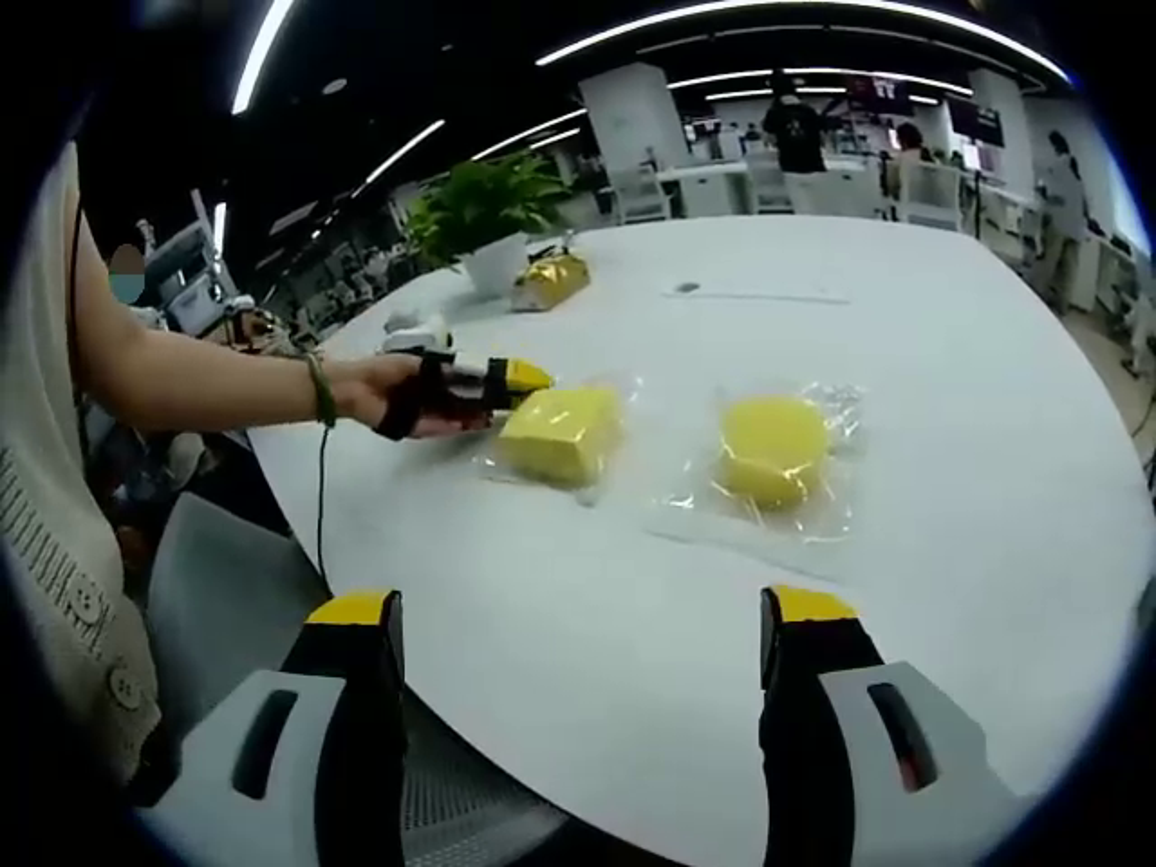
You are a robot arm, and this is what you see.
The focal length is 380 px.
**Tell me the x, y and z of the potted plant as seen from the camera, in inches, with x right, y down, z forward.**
(-8.2, -16.6, 25.7)

